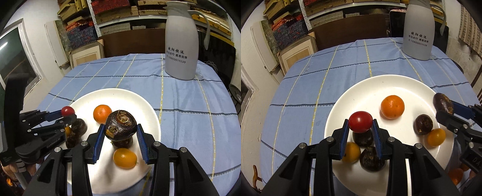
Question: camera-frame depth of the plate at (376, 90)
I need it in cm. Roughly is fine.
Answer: 21

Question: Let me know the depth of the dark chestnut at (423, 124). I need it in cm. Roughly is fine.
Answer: 14

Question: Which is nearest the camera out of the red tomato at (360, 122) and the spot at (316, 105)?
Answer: red tomato at (360, 122)

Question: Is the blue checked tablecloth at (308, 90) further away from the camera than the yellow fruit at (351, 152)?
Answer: yes

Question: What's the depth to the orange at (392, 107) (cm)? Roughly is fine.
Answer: 15

